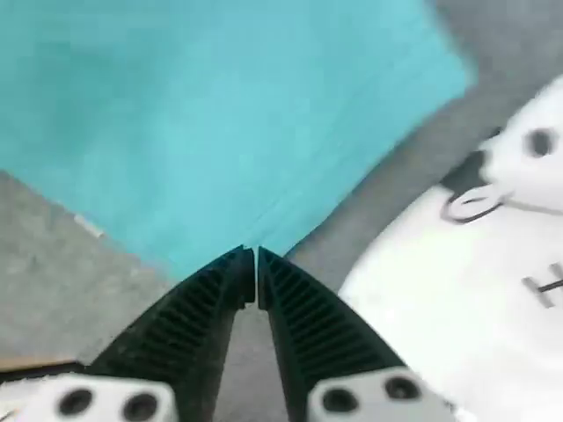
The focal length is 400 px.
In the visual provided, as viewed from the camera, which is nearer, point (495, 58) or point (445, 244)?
point (495, 58)

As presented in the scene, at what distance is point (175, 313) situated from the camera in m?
0.099

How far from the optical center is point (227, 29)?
0.513 feet

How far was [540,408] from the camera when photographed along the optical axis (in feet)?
0.696

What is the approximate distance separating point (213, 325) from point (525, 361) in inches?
7.36

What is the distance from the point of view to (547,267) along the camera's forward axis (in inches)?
7.42

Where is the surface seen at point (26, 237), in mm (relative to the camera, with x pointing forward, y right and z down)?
(202, -126, 16)

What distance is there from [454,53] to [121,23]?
0.131m

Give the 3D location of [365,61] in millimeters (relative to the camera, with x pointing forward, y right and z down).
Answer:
(161, 36, -58)

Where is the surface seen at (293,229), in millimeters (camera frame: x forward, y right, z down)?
(188, 8, 11)

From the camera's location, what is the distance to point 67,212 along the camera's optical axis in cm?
19.5

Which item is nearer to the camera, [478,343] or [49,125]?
[49,125]

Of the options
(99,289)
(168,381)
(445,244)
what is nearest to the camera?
(168,381)

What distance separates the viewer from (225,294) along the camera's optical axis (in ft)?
0.360

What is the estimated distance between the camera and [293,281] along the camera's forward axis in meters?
0.119

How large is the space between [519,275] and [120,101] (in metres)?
0.199

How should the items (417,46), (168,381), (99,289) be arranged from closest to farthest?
(168,381)
(417,46)
(99,289)

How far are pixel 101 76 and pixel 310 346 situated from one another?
0.139 metres

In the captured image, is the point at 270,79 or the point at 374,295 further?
the point at 374,295

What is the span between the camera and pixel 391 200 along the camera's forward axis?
0.188m

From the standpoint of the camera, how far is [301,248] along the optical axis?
0.655ft

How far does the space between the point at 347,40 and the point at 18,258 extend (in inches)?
7.58

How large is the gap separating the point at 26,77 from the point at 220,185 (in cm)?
9.1
